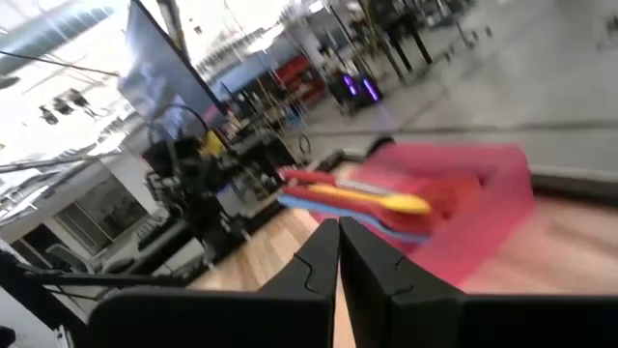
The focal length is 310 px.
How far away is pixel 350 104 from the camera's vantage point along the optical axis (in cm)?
514.5

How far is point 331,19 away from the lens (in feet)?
16.54

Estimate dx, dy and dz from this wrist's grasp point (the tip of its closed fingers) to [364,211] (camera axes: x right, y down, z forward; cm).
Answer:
(6.4, 3.0, 31.4)

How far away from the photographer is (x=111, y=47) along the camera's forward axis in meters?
4.13

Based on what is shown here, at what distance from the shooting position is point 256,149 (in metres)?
1.20

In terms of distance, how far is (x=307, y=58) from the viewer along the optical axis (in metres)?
5.13

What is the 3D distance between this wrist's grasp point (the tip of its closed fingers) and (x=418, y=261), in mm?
188

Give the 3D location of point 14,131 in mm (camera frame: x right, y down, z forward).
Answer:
(-3846, -565, 4052)

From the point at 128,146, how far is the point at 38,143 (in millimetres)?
1070

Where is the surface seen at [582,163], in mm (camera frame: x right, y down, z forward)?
(1360, -56, 1539)

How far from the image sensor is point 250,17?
4750mm

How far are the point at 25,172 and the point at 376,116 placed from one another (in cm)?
482.4

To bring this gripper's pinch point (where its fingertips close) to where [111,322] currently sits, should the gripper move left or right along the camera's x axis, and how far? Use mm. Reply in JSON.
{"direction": "left", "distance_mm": 33}

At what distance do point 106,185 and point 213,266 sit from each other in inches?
189.89

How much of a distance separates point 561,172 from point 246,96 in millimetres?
4977

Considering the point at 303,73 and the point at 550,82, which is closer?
the point at 550,82

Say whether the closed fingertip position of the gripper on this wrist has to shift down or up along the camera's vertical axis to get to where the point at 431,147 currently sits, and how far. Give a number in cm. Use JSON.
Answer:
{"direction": "up", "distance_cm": 5.7}

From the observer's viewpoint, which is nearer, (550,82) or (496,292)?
(496,292)

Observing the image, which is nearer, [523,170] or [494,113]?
[523,170]

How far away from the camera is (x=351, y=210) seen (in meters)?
0.43

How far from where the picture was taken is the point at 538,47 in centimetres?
308.0

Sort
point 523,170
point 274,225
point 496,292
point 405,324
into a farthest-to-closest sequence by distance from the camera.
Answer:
point 274,225 > point 523,170 > point 496,292 > point 405,324

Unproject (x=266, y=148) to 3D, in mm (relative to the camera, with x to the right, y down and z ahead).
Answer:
(-169, -107, 1253)

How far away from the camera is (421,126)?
3.19m

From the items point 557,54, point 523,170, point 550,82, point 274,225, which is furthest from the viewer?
point 557,54

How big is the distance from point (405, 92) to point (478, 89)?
1.57 m

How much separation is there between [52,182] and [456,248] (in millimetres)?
5510
